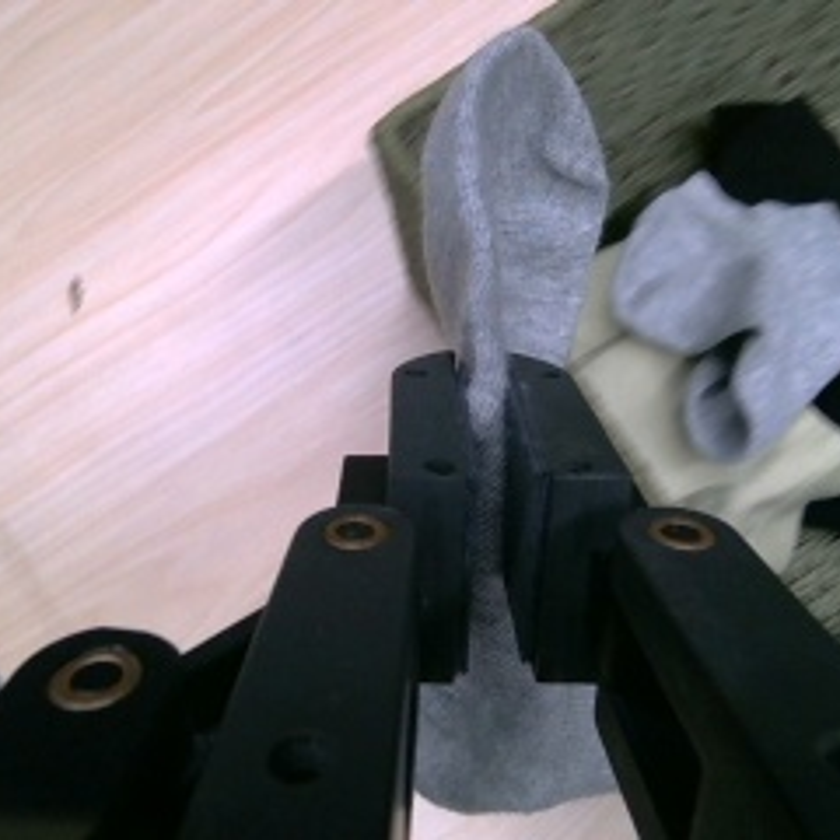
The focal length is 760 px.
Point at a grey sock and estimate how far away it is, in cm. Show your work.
Pixel: (747, 278)
Opposite edges: (648, 209), (824, 384)
Apparent size = sqrt((824 - 648)**2 + (384 - 209)**2) = 248 px
Real size ~ 9.0 cm
Distance = focal length * real size / apparent size = 760 * 9.0 / 248 = 27.6 cm
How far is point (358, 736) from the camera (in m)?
0.052
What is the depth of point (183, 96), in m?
0.348
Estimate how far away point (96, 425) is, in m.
0.328
